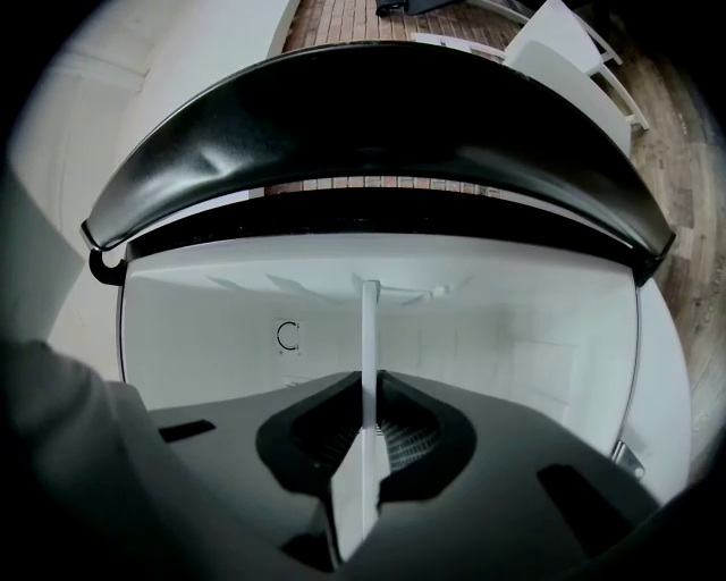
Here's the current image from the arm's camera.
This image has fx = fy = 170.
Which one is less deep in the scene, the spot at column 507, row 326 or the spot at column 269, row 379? the spot at column 507, row 326
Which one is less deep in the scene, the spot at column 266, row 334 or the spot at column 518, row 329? the spot at column 518, row 329
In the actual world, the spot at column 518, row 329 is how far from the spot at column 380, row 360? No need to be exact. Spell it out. two hundred six millimetres
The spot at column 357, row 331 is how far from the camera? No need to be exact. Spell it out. two hundred fifty-two millimetres
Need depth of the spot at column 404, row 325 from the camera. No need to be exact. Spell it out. two hundred fifty millimetres
